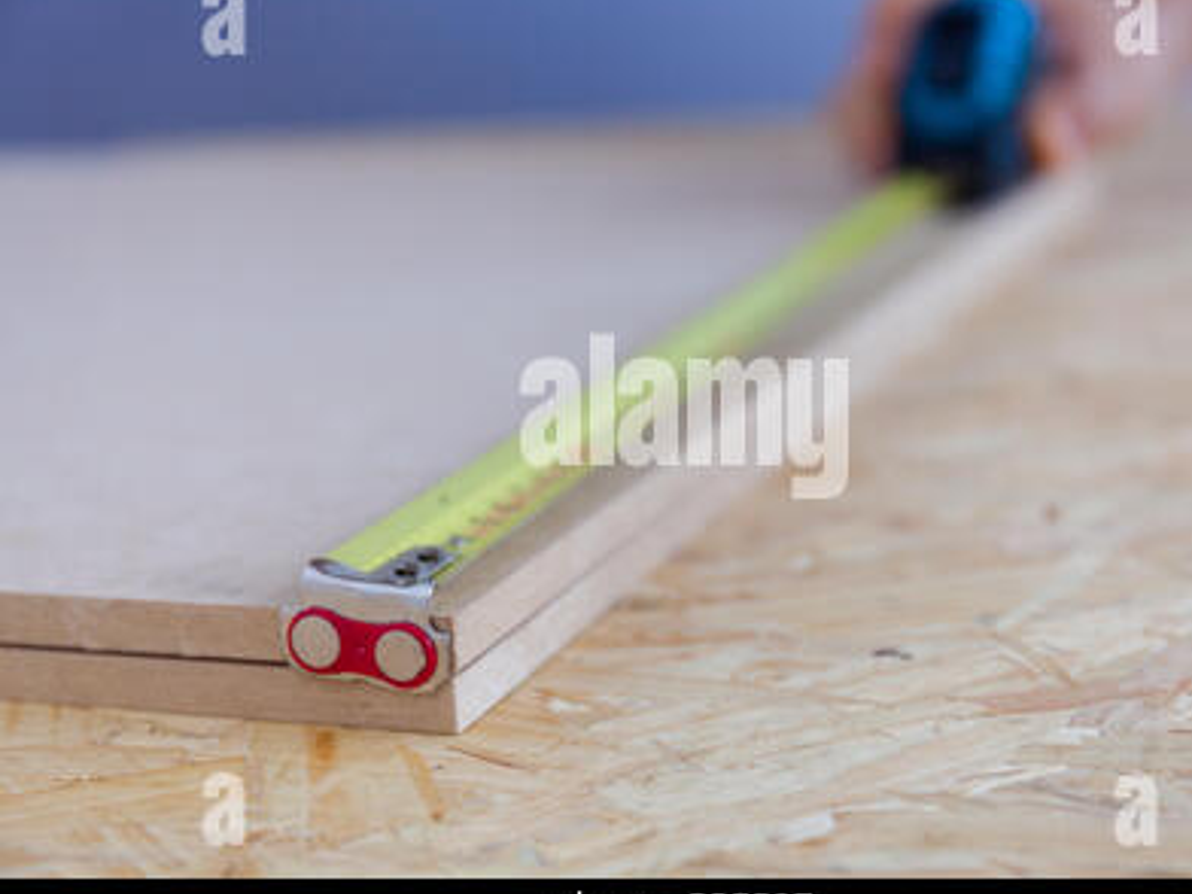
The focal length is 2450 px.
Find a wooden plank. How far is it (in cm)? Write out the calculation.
Position in the image: (694, 497)
Opposite edges: (457, 661), (1084, 174)
Span in the image = √((1084 - 457)² + (661 - 174)²) = 794 px
Physical span ≈ 16.7 cm
Distance from the camera = focal length × physical span / span in the image = 2450 × 16.7 / 794 = 51.5 cm
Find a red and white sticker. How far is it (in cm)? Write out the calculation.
Position in the image: (360, 649)
Opposite edges: (287, 634), (436, 664)
Span in the image = √((436 - 287)² + (664 - 634)²) = 152 px
Physical span ≈ 2.8 cm
Distance from the camera = focal length × physical span / span in the image = 2450 × 2.8 / 152 = 45.1 cm
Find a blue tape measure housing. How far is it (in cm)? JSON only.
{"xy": [971, 92], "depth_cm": 76.5}
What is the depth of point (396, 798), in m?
0.436
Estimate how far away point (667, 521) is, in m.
0.531
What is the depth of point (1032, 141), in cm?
81.0
